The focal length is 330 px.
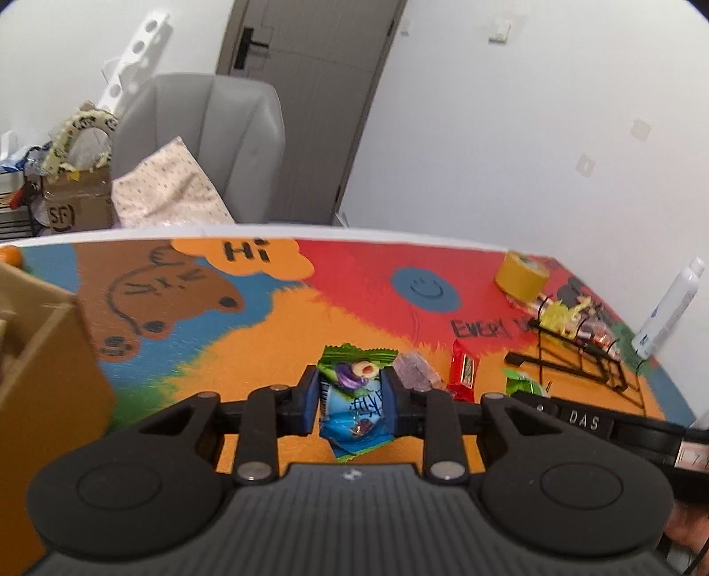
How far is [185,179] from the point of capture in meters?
0.712

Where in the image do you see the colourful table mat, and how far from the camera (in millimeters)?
[275,336], 271 millimeters

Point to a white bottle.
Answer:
(669, 305)

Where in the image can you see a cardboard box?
(40,354)

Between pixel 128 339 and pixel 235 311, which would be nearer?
pixel 128 339

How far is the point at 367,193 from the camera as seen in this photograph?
169.2 cm

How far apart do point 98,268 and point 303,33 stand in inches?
63.49

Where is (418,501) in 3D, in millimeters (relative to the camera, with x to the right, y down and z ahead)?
(12, 37, 51)

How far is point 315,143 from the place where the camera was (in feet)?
5.547

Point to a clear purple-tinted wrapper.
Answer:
(414, 370)

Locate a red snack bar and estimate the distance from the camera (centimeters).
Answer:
(464,371), 27.1 centimeters

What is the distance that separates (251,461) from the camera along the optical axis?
63mm

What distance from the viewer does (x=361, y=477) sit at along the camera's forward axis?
0.058 meters

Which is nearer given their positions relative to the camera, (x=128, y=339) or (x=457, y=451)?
(x=457, y=451)

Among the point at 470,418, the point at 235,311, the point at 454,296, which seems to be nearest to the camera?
the point at 470,418

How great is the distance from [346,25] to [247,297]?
170.7cm

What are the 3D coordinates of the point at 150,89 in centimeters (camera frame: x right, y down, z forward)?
(-52.1, -53.5, 61.0)

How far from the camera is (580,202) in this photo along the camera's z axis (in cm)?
68.1

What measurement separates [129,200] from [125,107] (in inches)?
37.96

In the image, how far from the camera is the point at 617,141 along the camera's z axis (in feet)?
1.809

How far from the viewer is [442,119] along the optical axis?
3.745 feet

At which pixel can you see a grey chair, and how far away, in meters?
(200,146), 0.751 meters

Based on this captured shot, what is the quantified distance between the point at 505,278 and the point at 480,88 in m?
0.893
